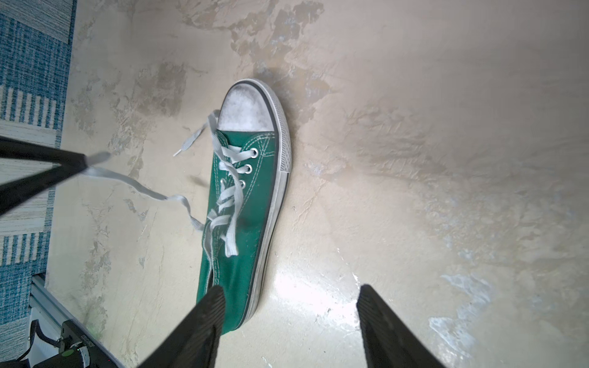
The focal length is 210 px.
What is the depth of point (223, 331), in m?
0.218
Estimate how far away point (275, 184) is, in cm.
21.4
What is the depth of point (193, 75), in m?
0.306
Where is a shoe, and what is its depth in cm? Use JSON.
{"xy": [250, 171], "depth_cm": 21.5}
